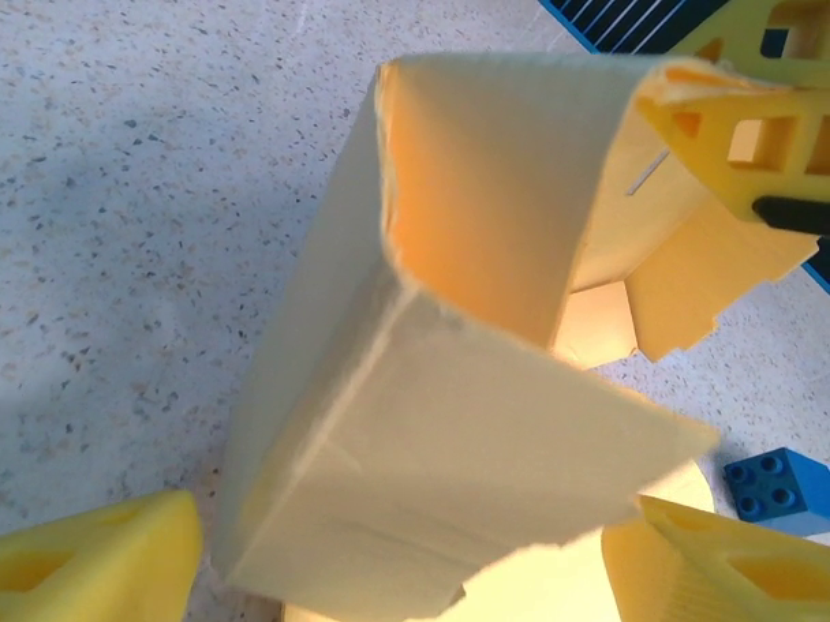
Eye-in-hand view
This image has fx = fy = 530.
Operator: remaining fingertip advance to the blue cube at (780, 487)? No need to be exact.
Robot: The axial distance from the jaws to the blue cube at (780, 487) is 13 cm.
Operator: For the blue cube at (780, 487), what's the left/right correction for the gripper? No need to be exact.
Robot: To be in line with the blue cube at (780, 487), the fingertips should slide 18 cm right.
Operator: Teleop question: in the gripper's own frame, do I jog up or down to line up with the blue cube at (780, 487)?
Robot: In the end effector's frame, the vertical direction toward the blue cube at (780, 487) is down.
